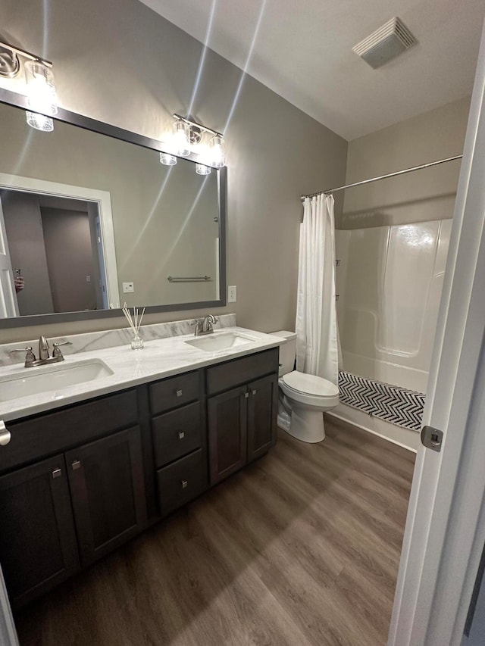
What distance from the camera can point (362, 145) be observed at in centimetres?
264

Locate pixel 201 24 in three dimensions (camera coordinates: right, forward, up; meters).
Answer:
(-0.23, 1.48, 1.67)

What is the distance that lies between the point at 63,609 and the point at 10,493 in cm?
59

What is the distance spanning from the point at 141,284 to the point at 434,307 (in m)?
2.47

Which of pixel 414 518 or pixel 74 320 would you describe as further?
pixel 74 320

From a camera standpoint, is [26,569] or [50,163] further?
[50,163]

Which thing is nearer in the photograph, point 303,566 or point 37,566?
point 37,566

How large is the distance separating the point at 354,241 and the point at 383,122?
3.43ft

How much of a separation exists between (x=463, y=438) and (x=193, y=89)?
6.93 feet

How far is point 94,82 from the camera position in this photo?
1.30 meters

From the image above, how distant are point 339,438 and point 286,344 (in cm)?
85

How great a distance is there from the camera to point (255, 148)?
198 centimetres

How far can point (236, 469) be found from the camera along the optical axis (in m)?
1.61

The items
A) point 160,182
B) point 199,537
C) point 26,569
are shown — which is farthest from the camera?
point 160,182

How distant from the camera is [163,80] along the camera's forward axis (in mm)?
1499

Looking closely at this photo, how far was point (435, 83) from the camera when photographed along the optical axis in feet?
6.37

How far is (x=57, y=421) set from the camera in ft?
3.07

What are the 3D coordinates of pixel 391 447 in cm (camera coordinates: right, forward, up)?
(113, 201, -94)

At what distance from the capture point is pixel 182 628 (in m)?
1.00

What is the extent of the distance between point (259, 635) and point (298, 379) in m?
1.42

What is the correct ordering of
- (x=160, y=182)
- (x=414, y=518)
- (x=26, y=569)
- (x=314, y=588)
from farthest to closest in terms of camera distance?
(x=160, y=182) → (x=314, y=588) → (x=26, y=569) → (x=414, y=518)

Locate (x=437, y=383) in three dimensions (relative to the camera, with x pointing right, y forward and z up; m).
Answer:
(0.42, 0.57, -0.13)

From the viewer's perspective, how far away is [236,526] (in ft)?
4.56
